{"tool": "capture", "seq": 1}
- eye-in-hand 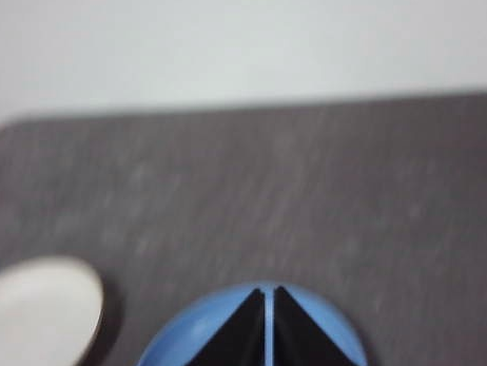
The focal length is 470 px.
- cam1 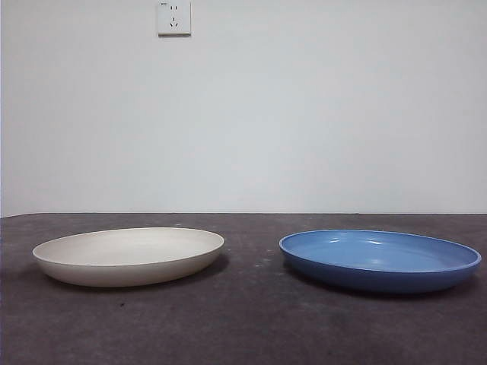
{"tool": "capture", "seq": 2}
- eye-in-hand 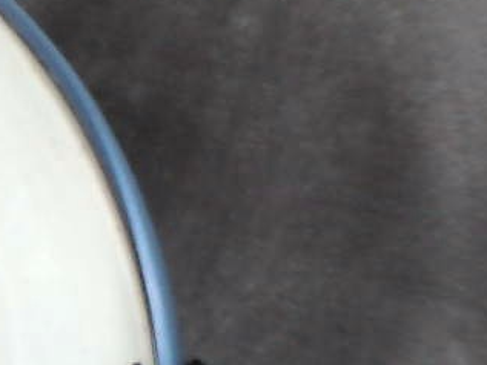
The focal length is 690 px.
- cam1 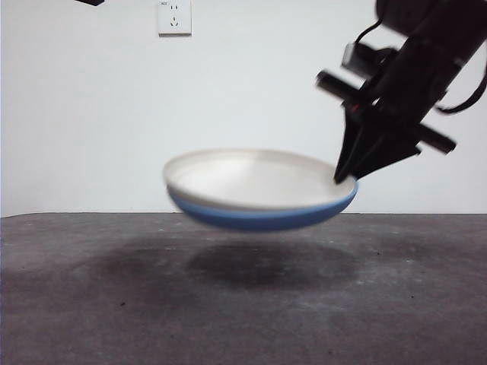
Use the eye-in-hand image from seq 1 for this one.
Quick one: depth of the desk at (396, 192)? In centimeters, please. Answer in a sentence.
The distance from the camera to the desk at (396, 192) is 55.4 centimetres.
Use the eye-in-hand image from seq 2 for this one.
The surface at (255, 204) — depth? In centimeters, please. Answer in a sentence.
Looking through the camera, the surface at (255, 204) is about 22.5 centimetres away.
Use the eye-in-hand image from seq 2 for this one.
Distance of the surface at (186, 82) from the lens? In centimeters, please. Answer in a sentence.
The camera sees the surface at (186, 82) at a depth of 24.3 centimetres.
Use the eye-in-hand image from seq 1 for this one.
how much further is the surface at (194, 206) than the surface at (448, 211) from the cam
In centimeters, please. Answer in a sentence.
Seen from the camera, the surface at (194, 206) lies further off than the surface at (448, 211) by about 11.7 centimetres.
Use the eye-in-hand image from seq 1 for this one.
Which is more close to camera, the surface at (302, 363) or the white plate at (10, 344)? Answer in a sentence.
Looking at the surface at (302, 363) and the white plate at (10, 344), what sits nearer the lens is the surface at (302, 363).
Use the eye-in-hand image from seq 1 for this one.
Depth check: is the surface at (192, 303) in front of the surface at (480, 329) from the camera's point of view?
Nope.
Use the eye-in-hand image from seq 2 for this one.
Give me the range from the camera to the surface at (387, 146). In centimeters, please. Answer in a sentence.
In camera coordinates, the surface at (387, 146) has a depth of 21.9 centimetres.
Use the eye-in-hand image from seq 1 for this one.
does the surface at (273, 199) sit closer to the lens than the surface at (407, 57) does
Yep.
